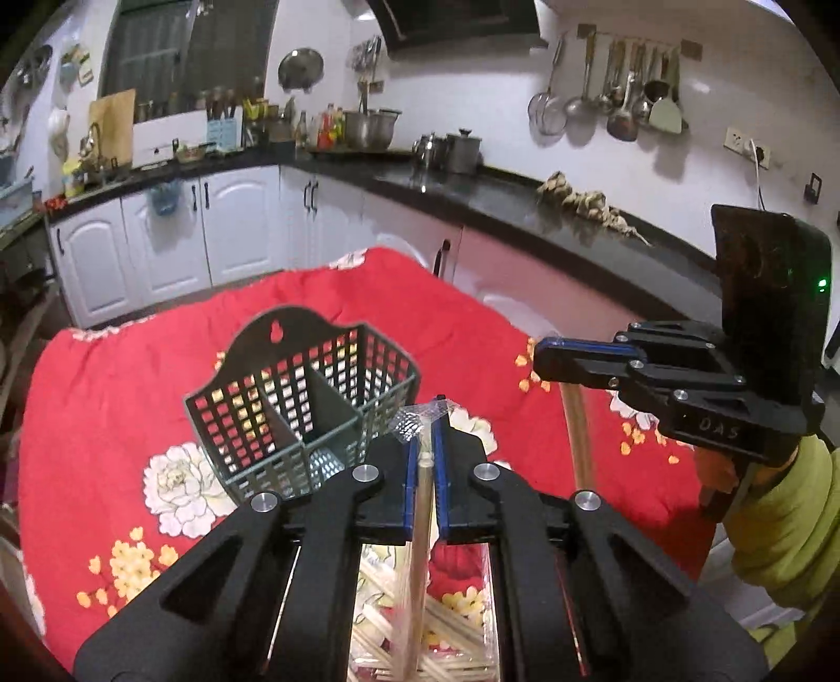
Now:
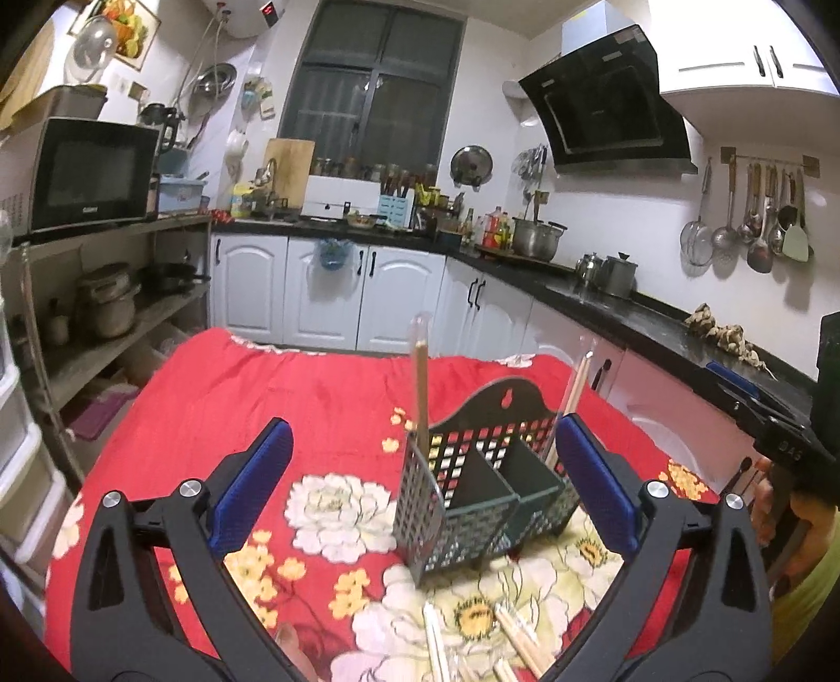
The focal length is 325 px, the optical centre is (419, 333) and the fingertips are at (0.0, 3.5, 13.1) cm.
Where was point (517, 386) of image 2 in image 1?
[283, 315]
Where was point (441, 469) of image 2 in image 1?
[242, 420]
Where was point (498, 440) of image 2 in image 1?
[289, 375]
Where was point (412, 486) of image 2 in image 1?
[208, 451]
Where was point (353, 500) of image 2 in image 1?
[193, 469]
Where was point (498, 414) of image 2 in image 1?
[274, 349]
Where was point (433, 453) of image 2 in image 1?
[223, 409]
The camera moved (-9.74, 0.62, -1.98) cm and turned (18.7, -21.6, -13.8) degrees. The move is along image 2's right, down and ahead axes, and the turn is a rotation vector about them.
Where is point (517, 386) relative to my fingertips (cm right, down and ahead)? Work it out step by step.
In image 1: (283, 315)
Lens distortion: too large to triangulate
Estimated depth ≈ 26.0 cm
Right of the camera ≈ 8.2 cm
Down from the camera ≈ 4.4 cm
From the fingertips = (right, down, depth) - fingertips = (8.2, 4.4, 26.0) - (0.0, 3.5, 13.1) = (8.2, 0.9, 12.9) cm
If I closed now, would that point be between the fingertips? no
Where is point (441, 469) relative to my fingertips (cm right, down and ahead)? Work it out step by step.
In image 1: (242, 420)
Lens distortion: too large to triangulate
Estimated depth ≈ 26.3 cm
Right of the camera ≈ 1.9 cm
Down from the camera ≈ 11.8 cm
From the fingertips = (right, down, depth) - fingertips = (1.9, 11.8, 26.3) - (0.0, 3.5, 13.1) = (1.9, 8.3, 13.2) cm
If I closed now, would that point be between the fingertips? no
